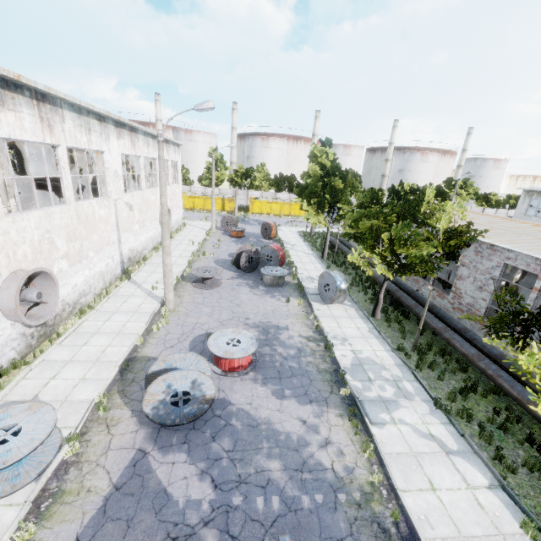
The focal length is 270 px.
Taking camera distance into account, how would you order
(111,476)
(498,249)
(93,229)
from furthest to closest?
(93,229), (498,249), (111,476)

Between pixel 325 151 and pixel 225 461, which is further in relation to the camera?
pixel 325 151

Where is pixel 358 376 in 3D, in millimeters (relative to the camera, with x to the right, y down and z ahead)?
(3628, 4357, 11109)

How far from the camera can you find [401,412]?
9.55 m

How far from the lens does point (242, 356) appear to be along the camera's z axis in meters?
10.4

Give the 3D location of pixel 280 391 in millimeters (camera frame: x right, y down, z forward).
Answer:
(360, 4491, 10016)

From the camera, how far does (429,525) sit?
21.1 ft

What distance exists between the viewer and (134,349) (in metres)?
11.6

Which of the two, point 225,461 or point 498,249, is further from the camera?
point 498,249

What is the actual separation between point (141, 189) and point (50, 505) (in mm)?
20633

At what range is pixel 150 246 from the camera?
24.3 meters

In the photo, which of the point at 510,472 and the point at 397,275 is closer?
the point at 510,472

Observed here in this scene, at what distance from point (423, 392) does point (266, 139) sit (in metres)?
81.8

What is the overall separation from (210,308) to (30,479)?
382 inches

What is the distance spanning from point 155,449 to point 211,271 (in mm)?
12114

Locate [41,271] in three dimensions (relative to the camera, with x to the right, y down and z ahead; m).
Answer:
(-9.03, 0.05, 10.69)

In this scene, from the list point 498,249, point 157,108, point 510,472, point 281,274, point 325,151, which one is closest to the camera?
point 510,472

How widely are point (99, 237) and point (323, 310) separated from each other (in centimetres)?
1383

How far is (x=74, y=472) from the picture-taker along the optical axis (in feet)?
22.8

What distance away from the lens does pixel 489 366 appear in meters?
10.4

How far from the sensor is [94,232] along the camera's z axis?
1512cm

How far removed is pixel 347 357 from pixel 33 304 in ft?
44.5

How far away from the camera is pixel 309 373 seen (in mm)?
11078
